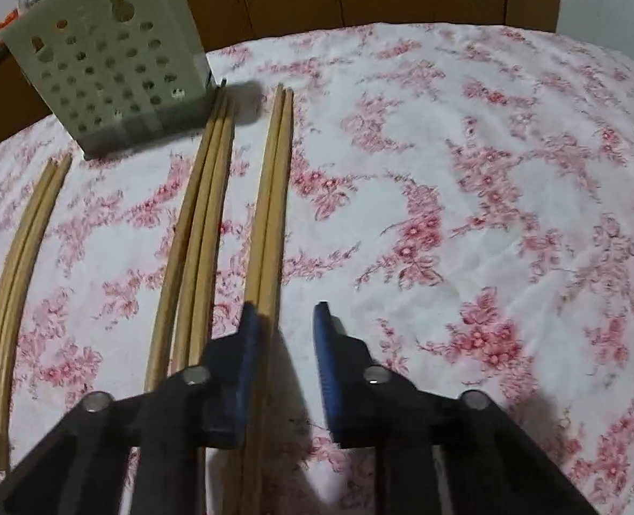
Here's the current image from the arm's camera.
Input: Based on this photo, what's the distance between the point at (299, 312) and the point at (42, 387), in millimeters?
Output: My estimate is 152 mm.
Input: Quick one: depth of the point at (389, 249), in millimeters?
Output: It's 150 mm away.
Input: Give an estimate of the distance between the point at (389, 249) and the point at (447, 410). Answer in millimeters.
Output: Looks like 88 mm.
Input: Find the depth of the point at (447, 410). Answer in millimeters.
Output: 73 mm, roughly.
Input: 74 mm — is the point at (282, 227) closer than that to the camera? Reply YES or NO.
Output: NO.
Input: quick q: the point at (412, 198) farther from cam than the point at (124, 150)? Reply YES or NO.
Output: NO.
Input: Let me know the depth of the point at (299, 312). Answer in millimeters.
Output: Approximately 140 mm.
